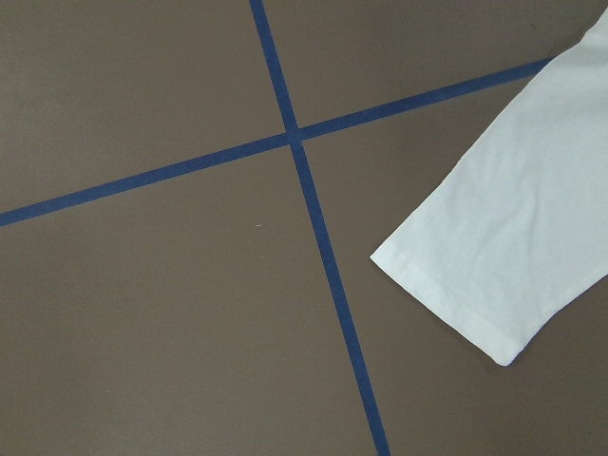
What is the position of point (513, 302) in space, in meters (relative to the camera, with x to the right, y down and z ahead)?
(0.161, 0.056, 0.341)

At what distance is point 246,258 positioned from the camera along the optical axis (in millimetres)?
347

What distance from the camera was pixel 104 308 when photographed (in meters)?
0.35

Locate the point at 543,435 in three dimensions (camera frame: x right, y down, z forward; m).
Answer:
(0.185, 0.158, 0.340)

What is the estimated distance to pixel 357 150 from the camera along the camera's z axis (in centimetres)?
34.7

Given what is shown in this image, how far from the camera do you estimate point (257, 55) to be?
0.35 m

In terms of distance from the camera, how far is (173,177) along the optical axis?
34.9 cm

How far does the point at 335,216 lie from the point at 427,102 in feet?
0.38

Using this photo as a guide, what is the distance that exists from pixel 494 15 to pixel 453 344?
0.852 ft

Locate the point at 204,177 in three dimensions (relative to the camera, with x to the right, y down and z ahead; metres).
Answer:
(-0.079, -0.042, 0.349)

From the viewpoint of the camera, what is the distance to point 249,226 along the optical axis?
13.68 inches

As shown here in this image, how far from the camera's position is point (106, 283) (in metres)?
0.35

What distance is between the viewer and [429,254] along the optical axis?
1.124ft

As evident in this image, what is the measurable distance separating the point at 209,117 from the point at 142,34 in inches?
3.35

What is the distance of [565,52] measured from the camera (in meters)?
0.34

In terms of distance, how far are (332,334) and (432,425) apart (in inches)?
4.10

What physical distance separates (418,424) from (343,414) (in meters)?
0.06

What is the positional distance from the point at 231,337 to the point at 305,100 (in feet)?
0.64
